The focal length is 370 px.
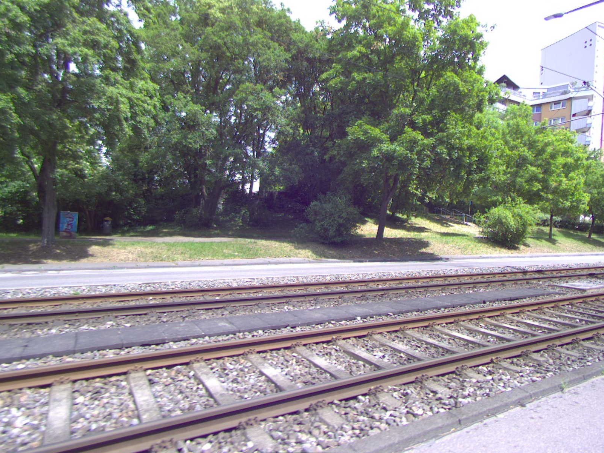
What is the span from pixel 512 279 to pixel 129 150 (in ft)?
74.8

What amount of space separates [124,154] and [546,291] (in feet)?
84.8

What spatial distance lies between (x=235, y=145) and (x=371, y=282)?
585 inches

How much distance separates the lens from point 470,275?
12.6 meters

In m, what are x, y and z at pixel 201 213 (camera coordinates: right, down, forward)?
(-7.24, -0.87, 26.65)

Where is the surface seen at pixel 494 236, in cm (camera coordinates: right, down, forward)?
(1520, 79, 2955)

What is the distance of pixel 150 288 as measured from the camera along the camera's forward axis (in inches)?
297

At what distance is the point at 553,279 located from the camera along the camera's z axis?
11.2 metres

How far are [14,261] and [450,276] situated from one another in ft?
46.8

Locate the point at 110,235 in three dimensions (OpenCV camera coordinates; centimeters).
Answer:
(-1014, 46, 1951)

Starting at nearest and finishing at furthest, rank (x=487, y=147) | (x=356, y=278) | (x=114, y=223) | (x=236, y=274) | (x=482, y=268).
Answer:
(x=236, y=274), (x=356, y=278), (x=482, y=268), (x=487, y=147), (x=114, y=223)

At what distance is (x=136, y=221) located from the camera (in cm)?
2708

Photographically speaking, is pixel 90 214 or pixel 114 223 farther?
pixel 114 223

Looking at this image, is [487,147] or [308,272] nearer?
[308,272]

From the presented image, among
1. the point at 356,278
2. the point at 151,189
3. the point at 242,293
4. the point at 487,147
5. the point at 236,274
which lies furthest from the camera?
the point at 151,189

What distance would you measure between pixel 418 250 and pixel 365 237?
3269mm

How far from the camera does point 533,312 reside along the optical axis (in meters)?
7.30

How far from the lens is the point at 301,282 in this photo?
9.44 m

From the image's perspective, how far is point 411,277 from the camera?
37.2ft

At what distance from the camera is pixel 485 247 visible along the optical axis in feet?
89.2

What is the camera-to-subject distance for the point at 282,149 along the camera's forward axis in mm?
26795

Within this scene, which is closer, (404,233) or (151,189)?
(404,233)

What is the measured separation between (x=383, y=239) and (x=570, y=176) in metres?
21.7
